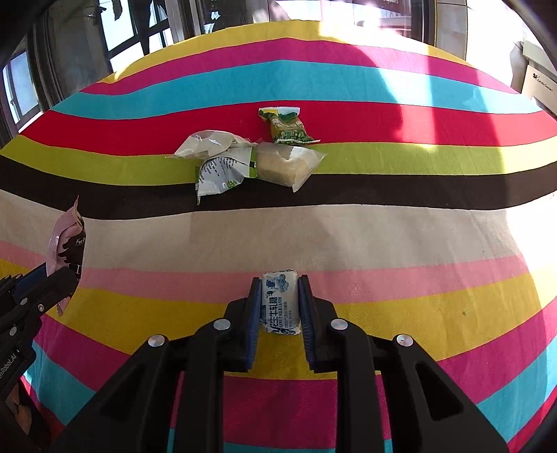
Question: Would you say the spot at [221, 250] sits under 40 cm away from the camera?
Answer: Yes

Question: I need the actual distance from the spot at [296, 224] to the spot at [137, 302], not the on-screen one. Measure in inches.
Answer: 5.5

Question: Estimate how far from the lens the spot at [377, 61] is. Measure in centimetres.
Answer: 20.5

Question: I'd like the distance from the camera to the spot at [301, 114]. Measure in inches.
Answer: 8.9

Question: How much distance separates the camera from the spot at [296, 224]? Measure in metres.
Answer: 0.165

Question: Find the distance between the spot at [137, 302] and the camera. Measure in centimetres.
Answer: 13.0

